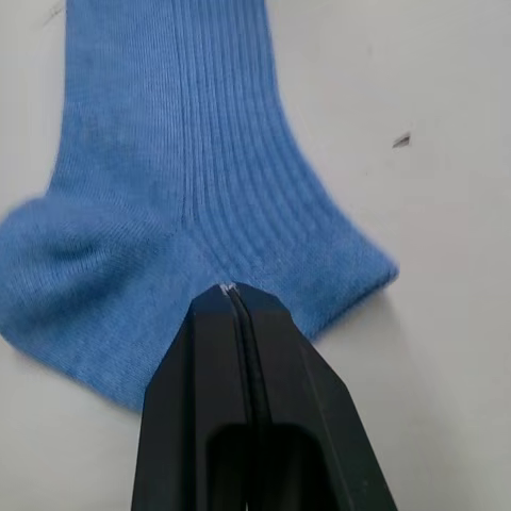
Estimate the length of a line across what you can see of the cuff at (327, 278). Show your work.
Real span ≈ 2.1 cm
Endpoints: (302, 243), (349, 309)
Span in the image = √((349 − 302)² + (309 − 243)²) = 81 px
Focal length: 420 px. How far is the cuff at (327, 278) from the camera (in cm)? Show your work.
Depth = focal length × real span ÷ span in the image = 420 × 2.1 ÷ 81 = 10.9 cm
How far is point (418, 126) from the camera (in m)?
0.137
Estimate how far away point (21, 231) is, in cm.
11.3
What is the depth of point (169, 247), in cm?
11.8
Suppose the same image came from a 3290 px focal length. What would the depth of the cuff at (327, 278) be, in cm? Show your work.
Depth = focal length × real span ÷ span in the image = 3290 × 2.1 ÷ 81 = 85.3 cm
